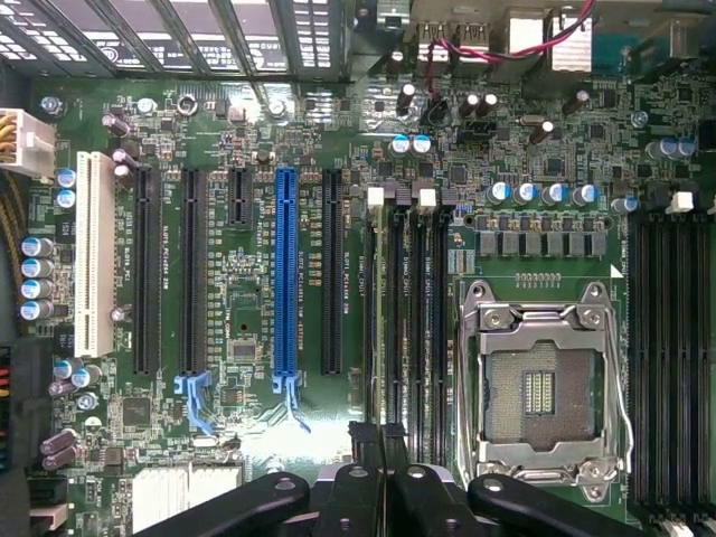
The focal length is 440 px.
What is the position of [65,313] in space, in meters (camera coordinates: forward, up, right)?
(0.193, -0.018, -0.129)

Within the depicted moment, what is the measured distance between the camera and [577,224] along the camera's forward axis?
0.206 m

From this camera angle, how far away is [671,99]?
0.210 m

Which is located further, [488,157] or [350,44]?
[488,157]

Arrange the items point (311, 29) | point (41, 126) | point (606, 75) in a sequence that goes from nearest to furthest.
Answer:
1. point (311, 29)
2. point (41, 126)
3. point (606, 75)

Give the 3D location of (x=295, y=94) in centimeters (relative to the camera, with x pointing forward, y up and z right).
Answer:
(20.1, 8.2, -2.8)

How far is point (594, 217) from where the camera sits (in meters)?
0.206

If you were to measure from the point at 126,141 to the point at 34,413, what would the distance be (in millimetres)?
122

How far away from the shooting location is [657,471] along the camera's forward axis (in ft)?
0.667

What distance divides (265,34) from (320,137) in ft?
0.161

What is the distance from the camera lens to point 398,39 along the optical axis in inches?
7.53

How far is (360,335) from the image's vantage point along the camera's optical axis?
0.200m

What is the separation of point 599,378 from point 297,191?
164 millimetres

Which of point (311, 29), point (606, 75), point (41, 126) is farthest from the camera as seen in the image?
point (606, 75)

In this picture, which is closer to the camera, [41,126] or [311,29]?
[311,29]

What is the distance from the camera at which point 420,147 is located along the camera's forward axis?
19.5cm

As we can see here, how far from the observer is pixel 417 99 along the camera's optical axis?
20.3 centimetres

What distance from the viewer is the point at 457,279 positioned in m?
0.203

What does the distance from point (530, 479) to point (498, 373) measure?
51 mm

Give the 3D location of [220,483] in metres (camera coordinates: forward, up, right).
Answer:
(0.190, -0.091, -0.059)

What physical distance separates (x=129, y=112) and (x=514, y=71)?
0.568ft

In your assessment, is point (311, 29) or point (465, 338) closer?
point (311, 29)

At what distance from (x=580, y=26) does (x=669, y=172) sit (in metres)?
0.085
